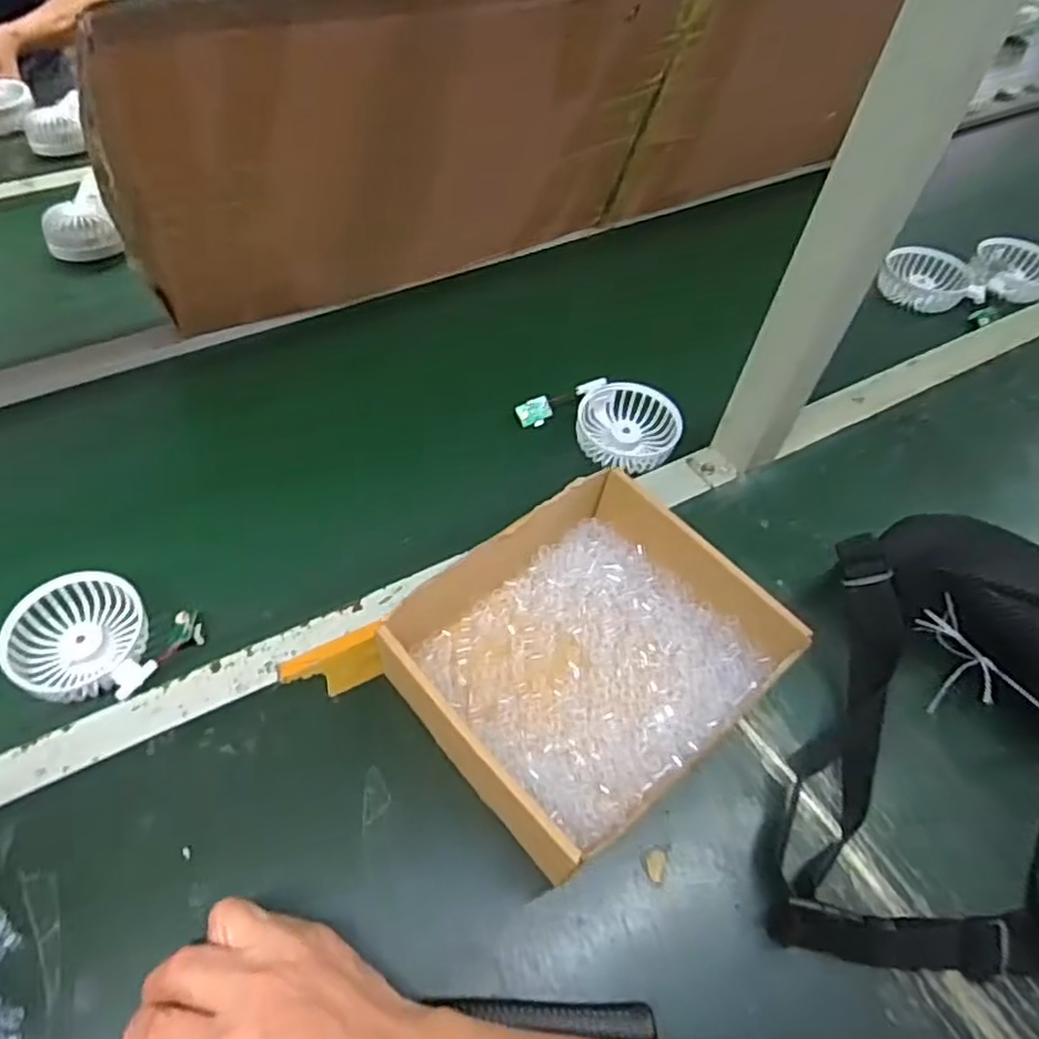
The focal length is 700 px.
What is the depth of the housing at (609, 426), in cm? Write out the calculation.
Edge pixels: (516, 406), (678, 444)
Actual size ≈ 15.0 cm
Apparent size = sqrt((678 - 516)^2 + (444 - 406)^2) = 166 px
Depth = focal length * actual size / apparent size = 700 * 15.0 / 166 = 63.3 cm
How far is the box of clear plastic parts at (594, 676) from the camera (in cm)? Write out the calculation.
Edge pixels: (454, 766), (715, 547)
Actual size ≈ 21.5 cm
Apparent size = sqrt((715 - 454)^2 + (766 - 547)^2) = 341 px
Depth = focal length * actual size / apparent size = 700 * 21.5 / 341 = 44.1 cm
